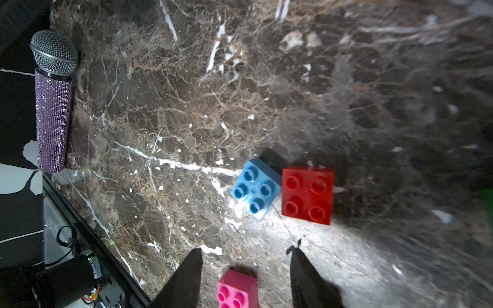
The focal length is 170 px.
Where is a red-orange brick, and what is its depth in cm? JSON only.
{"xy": [308, 196], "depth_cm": 11.3}
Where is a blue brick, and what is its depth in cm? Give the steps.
Position in the image: (255, 188)
Opposite edges: (244, 205), (270, 167)
Apparent span = sqrt((270 - 244)**2 + (205 - 167)**2) = 46 px
Actual span ~ 3.5 cm
Distance = focal length * actual span / apparent span = 170 * 3.5 / 46 = 12.9 cm
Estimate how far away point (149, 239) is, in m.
0.238
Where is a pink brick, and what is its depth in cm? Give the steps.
Position in the image: (237, 289)
Opposite edges: (217, 288), (257, 288)
Apparent span = 257 - 217 = 40 px
Actual span ~ 3.7 cm
Distance = focal length * actual span / apparent span = 170 * 3.7 / 40 = 15.7 cm
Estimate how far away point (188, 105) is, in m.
0.182
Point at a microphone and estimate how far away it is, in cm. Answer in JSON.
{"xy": [52, 106], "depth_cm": 28.8}
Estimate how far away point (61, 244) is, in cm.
33.7
